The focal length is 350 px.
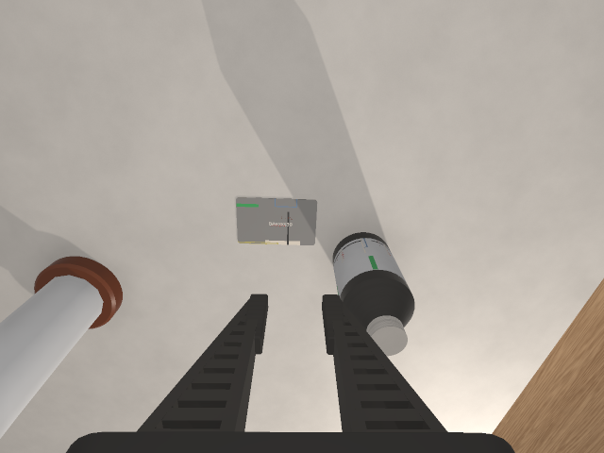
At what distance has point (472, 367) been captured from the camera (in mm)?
462

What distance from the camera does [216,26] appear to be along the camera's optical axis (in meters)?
0.301

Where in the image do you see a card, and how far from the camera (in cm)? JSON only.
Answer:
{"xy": [276, 221], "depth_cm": 37.4}

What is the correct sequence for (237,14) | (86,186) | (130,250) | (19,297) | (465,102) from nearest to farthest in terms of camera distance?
(237,14)
(465,102)
(86,186)
(130,250)
(19,297)

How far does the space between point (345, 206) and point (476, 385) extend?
32.6 centimetres

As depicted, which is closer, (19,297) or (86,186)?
(86,186)

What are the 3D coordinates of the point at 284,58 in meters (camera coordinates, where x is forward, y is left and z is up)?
(0.311, 0.016, 0.151)

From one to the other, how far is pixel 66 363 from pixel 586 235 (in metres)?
0.653

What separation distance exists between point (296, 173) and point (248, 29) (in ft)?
0.442

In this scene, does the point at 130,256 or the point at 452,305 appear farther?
the point at 452,305

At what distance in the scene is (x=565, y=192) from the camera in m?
0.364

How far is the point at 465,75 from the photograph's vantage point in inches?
12.50

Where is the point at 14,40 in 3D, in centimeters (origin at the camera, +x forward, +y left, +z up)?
(30.4, 25.3, 16.4)

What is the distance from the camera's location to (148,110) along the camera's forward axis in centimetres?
32.9

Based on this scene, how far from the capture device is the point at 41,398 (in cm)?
48.3

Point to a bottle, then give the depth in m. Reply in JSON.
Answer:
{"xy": [374, 289], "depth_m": 0.292}

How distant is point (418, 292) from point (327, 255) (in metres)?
0.122

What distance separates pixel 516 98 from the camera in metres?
0.326

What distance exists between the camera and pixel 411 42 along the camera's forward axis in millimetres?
306
